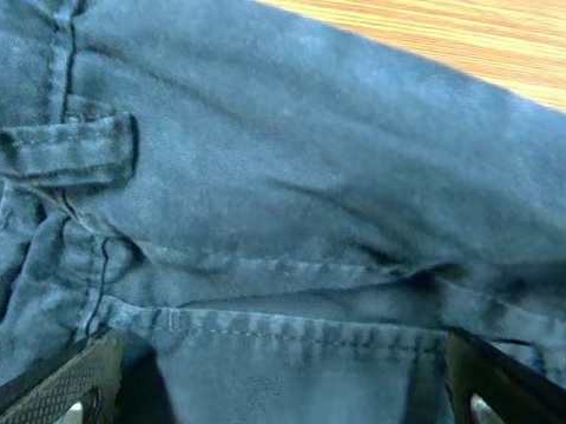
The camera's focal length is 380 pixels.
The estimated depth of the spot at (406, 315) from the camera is 11 cm.
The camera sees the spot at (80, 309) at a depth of 10 cm.
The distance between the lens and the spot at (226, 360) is 10 cm.
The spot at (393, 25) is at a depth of 14 cm.
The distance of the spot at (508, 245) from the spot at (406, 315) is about 4 cm.
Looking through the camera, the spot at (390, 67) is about 12 cm away.
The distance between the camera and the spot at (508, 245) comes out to 11 cm.
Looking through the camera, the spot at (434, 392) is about 10 cm away.
